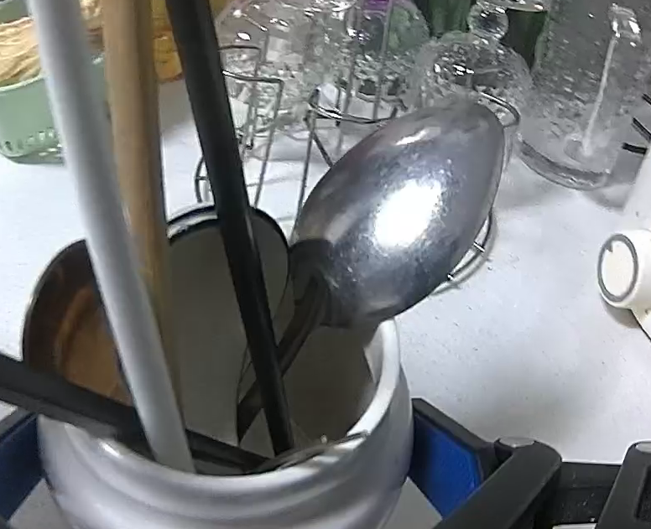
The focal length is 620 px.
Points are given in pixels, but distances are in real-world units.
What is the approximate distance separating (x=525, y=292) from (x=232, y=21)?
0.694ft

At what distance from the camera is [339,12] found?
291 mm

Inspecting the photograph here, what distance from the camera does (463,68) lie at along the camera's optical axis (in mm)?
314

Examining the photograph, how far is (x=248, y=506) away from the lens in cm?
8.8

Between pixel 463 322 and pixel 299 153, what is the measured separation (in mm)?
147

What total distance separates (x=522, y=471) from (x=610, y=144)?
0.324m

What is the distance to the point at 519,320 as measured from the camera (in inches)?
11.89

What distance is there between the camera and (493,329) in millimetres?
296

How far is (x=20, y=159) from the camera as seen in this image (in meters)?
0.346

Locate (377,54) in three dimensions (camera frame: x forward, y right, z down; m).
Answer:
(0.317, 0.030, -0.111)

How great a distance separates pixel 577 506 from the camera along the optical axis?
0.088m

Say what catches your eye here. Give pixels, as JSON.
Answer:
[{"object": "metal spoon", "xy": [406, 223]}, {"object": "wooden handle", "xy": [129, 80]}, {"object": "white utensil jar", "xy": [221, 508]}, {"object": "grey handle", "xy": [79, 122]}]

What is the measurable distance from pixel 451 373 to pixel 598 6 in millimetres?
226

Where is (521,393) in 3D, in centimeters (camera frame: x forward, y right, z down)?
(27.0, 9.1, 5.8)

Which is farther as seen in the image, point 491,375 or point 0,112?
point 0,112

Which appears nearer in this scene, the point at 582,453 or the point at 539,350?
the point at 582,453

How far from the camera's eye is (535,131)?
391mm
